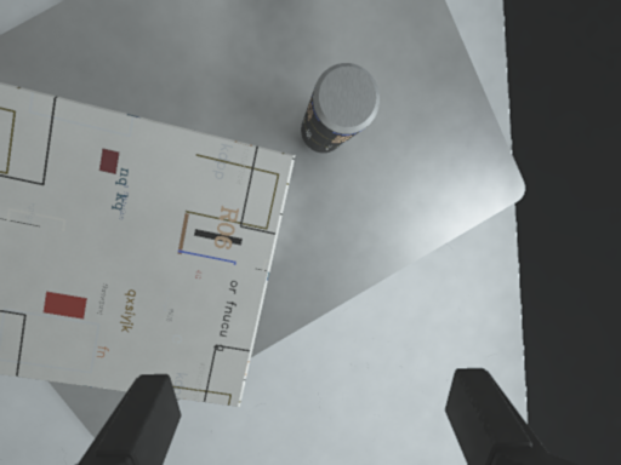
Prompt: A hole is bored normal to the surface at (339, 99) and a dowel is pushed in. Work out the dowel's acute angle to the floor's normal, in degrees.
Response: 0 degrees

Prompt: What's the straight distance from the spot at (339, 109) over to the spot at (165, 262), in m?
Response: 0.177 m

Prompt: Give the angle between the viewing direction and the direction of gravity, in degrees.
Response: 10 degrees

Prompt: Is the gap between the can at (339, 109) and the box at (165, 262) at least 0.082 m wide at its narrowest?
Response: no

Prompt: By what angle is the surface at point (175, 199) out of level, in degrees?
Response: 0 degrees

